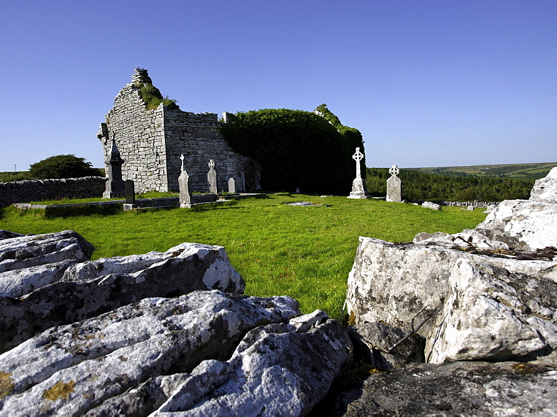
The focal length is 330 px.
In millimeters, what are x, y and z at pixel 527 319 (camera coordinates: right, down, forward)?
(1557, 697, 2069)

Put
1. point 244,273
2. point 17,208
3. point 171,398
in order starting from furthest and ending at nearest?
point 17,208 → point 244,273 → point 171,398

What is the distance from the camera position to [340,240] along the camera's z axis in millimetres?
7971

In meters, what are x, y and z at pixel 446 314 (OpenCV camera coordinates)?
(1.24, 0.78, 2.45)

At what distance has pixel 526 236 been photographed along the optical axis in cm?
321

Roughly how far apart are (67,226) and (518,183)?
36.7 meters

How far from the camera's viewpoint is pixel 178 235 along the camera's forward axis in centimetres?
917

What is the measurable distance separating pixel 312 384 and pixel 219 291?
87 cm

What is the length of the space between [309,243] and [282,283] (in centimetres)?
295

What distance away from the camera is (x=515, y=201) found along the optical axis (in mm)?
3651

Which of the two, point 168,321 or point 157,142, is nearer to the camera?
point 168,321

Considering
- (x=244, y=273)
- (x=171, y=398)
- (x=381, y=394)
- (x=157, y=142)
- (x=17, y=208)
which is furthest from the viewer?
(x=157, y=142)

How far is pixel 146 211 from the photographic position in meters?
13.2

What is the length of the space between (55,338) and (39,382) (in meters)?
0.27

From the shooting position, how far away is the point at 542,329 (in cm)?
202

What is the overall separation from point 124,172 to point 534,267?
85.8 ft

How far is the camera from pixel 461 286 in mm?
2335

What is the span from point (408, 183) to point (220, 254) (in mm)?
35572

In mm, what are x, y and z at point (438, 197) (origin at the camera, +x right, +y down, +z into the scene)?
(15424, -1056, 31904)

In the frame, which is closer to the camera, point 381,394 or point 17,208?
point 381,394

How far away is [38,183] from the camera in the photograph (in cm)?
1890

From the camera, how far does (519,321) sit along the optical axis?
203cm

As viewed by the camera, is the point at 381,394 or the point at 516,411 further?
the point at 381,394
